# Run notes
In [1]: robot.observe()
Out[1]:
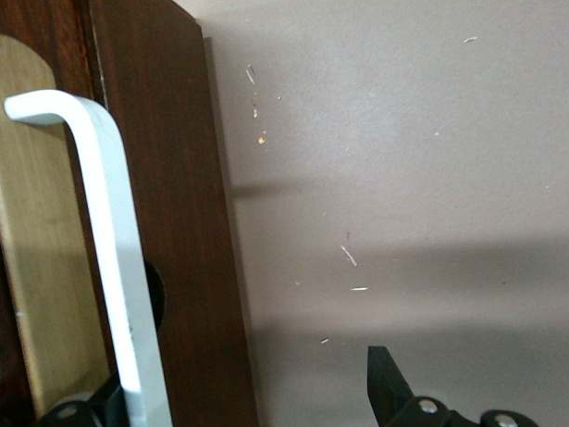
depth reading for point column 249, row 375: 10.5 in
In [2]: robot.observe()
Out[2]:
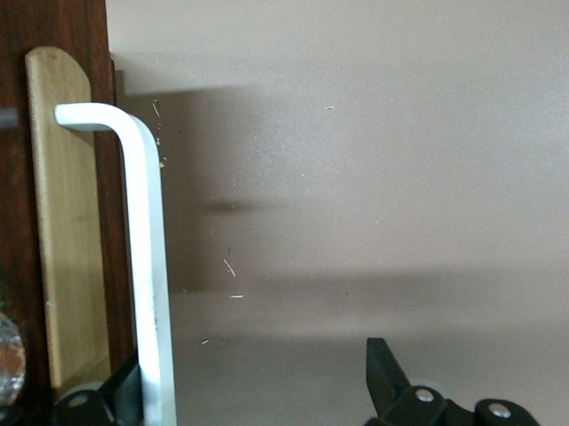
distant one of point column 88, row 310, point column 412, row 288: point column 412, row 288
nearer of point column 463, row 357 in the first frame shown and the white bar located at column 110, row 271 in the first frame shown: the white bar located at column 110, row 271 in the first frame shown
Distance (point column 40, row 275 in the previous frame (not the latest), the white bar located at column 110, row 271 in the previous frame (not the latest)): 1.1 in
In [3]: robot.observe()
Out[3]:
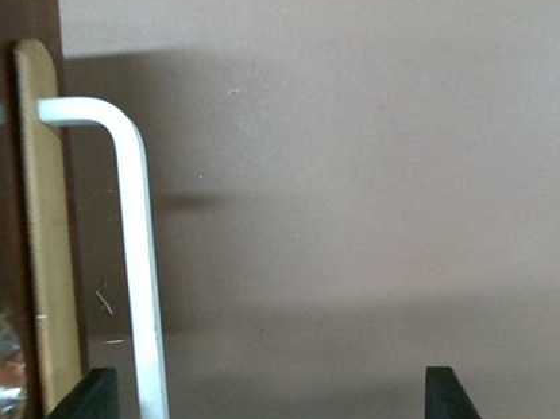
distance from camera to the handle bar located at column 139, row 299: 6.0 in
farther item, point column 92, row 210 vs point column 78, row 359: point column 92, row 210
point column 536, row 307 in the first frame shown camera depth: 8.4 in
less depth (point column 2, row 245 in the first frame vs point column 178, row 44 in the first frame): point column 2, row 245 in the first frame
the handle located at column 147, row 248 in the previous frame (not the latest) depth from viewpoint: 4.8 in
